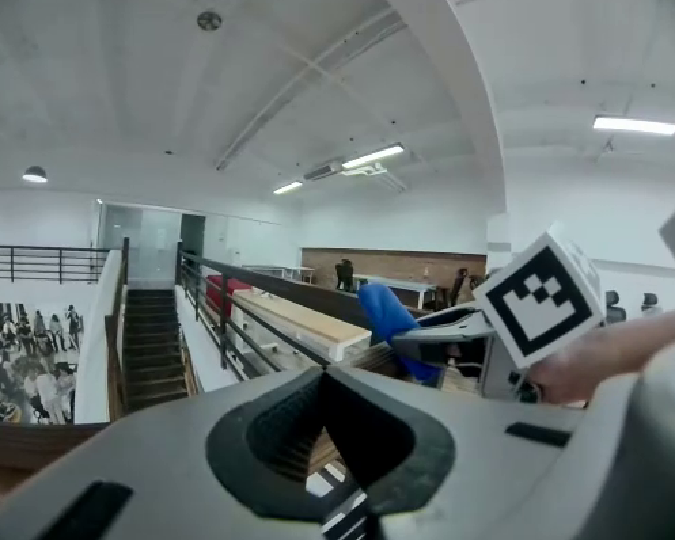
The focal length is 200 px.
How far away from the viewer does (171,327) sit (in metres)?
3.741

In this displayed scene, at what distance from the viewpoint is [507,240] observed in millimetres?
2944

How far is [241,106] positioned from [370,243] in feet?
13.063

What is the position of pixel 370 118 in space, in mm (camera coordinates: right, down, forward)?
(563, -2447, 2856)

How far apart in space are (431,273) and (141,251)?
26.955 ft

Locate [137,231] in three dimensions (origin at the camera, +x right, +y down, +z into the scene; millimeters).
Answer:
(-6324, -1205, 4784)

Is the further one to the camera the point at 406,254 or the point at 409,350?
the point at 406,254

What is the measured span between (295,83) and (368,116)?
1249 mm

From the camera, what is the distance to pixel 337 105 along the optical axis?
8.578 feet

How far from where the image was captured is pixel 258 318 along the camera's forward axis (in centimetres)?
101.9

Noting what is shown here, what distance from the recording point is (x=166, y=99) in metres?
2.141

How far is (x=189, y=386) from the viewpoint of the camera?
3.020 meters

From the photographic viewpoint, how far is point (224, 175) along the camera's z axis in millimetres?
5041

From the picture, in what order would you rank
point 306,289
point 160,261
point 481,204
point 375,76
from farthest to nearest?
point 160,261, point 481,204, point 375,76, point 306,289

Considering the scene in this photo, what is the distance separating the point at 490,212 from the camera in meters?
3.233

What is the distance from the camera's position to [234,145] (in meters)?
3.629

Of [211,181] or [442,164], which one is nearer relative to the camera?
[442,164]

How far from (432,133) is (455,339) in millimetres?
3939

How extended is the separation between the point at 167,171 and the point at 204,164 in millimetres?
1013

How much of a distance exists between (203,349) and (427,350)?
2479 mm

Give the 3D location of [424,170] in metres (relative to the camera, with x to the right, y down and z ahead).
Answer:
(1.898, -2.135, 4.011)

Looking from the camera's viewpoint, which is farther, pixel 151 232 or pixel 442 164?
pixel 151 232

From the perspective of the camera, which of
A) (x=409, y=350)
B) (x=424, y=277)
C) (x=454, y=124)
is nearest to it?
(x=409, y=350)
